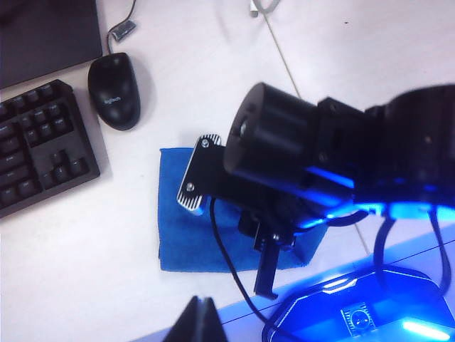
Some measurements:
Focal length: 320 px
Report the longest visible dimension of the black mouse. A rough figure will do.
~103 mm
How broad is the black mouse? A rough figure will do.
~60 mm
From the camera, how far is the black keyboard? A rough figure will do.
~406 mm
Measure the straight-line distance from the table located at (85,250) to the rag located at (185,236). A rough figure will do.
~130 mm
